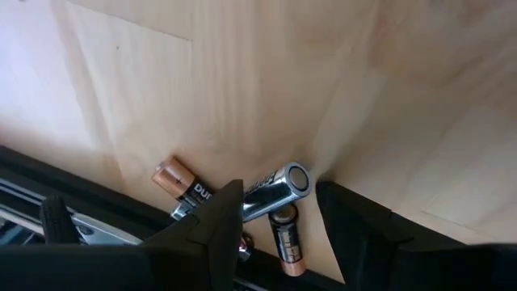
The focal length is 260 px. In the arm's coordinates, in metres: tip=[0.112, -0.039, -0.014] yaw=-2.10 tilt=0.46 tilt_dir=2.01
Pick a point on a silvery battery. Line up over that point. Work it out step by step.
Silvery battery: pixel (279, 187)
Going straight down, the gripper lands at: (284, 193)
Gap right in the image: about -0.002 m
Gap up in the image: about 0.010 m
Image right, in the arm's axes = (cos(yaw), sin(yaw)) = (cos(-2.10), sin(-2.10)) = (-0.505, -0.863)
Image up, in the arm's axes = (-sin(yaw), cos(yaw)) = (0.863, -0.505)
Move = gap right * image right + gap up * image up = -0.002 * (-0.505, -0.863) + 0.010 * (0.863, -0.505) = (0.010, -0.003) m
Goal = tip + move = (0.112, -0.039) + (0.010, -0.003) = (0.122, -0.042) m
Length of the move = sqrt(0.010^2 + (-0.003)^2) = 0.010 m
Lined up before the move (within 0.02 m)? 0.010 < 0.02, so yes
